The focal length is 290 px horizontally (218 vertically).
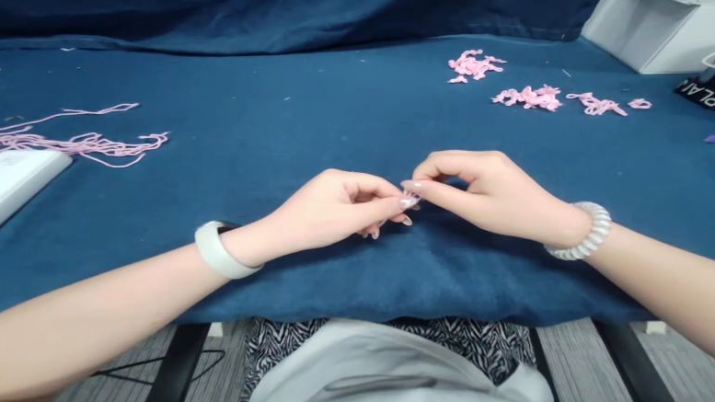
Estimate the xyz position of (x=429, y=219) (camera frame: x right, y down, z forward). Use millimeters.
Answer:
(69, 23, 277)

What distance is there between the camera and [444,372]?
31.2cm

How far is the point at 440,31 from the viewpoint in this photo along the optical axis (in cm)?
56.9

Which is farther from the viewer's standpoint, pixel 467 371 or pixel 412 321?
pixel 412 321

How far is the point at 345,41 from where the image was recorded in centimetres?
54.2

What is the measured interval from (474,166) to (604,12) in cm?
65.7

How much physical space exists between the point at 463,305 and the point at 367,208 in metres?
0.12

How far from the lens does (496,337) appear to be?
1.326 feet

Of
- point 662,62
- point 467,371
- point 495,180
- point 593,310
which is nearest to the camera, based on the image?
point 495,180

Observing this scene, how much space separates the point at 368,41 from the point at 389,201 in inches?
22.89

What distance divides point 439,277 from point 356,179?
124mm

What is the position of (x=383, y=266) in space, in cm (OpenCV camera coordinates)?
(2.3, 7.3, 25.5)

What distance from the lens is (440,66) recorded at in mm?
484

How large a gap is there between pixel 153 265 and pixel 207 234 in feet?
0.13

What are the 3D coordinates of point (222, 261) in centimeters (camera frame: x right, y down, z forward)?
(-9.0, 5.3, 21.1)

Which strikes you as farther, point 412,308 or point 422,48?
point 422,48

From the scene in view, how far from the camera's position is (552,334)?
864 mm

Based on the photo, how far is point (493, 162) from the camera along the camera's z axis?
0.19 m

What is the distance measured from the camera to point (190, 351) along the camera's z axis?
359 millimetres

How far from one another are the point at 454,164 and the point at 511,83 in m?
0.38

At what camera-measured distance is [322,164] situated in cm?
33.8

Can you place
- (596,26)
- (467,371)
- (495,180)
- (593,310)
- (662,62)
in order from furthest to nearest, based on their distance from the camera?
1. (596,26)
2. (662,62)
3. (467,371)
4. (593,310)
5. (495,180)

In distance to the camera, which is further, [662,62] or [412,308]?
[662,62]
